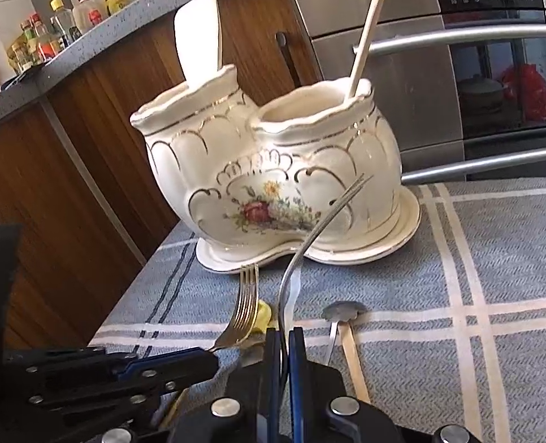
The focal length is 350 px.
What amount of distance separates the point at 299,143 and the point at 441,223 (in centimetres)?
13.4

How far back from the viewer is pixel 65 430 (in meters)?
0.09

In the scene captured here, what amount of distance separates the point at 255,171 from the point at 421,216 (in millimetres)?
138

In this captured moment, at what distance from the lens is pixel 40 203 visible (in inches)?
19.67

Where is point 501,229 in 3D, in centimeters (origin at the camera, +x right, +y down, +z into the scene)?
(16.8, 0.2, 21.8)

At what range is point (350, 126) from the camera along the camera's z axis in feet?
0.61

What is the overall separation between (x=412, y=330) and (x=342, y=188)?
0.09m

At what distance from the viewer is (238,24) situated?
44.7 centimetres

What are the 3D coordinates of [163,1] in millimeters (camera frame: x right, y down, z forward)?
(-155, -316, 406)

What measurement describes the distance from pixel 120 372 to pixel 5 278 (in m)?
0.10

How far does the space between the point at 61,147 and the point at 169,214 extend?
0.26m

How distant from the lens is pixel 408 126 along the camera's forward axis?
0.51m

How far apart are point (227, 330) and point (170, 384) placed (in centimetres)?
7.8

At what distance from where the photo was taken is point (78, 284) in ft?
1.79

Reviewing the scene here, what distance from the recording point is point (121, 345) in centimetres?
26.7

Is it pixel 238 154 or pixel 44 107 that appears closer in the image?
pixel 238 154

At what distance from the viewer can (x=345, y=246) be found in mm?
229

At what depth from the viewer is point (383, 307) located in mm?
209

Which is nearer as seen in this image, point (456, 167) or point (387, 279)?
point (387, 279)

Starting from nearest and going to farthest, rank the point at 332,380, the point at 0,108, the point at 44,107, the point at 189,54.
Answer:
the point at 332,380
the point at 189,54
the point at 0,108
the point at 44,107

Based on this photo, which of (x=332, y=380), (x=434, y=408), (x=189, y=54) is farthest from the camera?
(x=189, y=54)

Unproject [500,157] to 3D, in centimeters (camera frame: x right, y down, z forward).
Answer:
(36.1, -11.2, 46.5)

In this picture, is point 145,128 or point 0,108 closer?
point 145,128
